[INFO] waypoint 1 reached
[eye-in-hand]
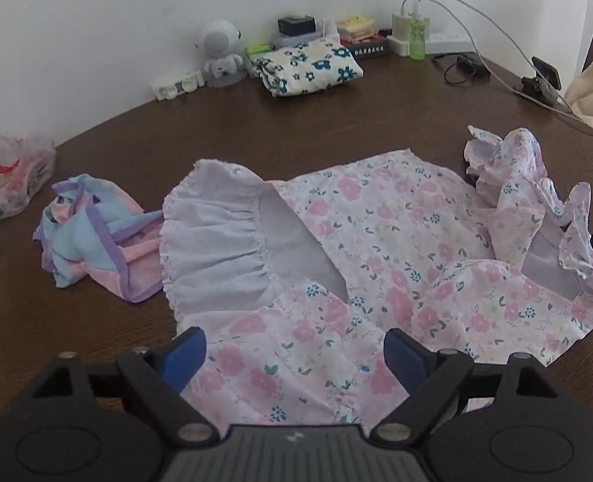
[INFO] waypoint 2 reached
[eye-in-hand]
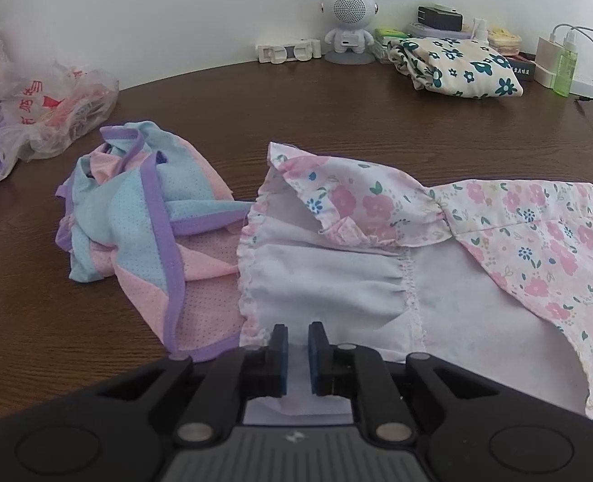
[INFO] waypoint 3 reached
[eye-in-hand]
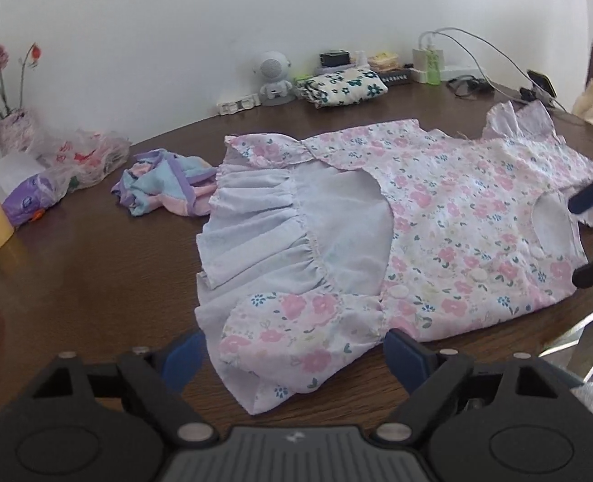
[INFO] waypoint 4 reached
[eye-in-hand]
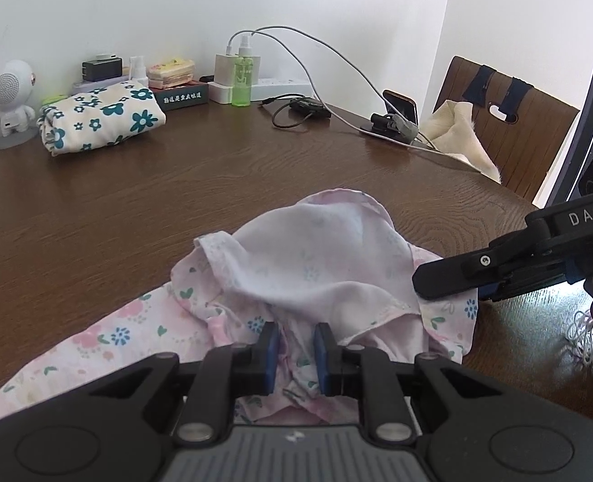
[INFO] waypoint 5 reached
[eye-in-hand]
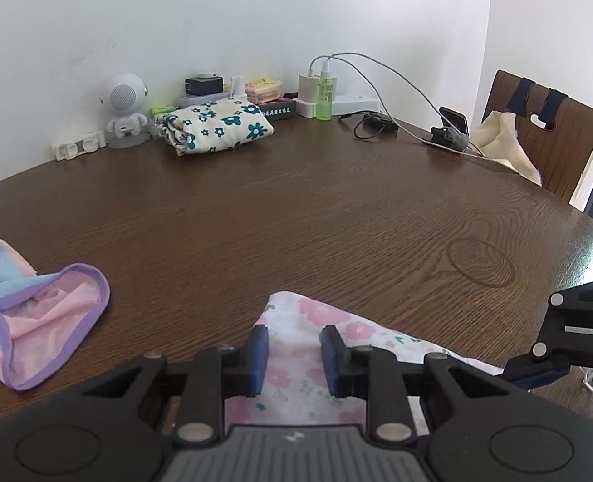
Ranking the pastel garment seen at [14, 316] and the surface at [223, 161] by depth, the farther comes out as the surface at [223, 161].
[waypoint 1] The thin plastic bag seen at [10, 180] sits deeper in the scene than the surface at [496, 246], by 18.3 centimeters.
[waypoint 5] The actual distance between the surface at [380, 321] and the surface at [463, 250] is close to 14.1 centimeters.
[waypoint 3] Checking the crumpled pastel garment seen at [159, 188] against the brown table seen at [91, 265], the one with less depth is the brown table.
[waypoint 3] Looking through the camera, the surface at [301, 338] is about 19.2 centimeters away.
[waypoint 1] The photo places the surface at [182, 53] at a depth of 56.8 centimeters.
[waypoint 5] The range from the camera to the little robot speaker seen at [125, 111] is 50.1 centimeters.
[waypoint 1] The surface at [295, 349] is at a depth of 23.4 centimeters.
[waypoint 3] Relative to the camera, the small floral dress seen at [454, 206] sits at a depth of 29.9 centimeters.
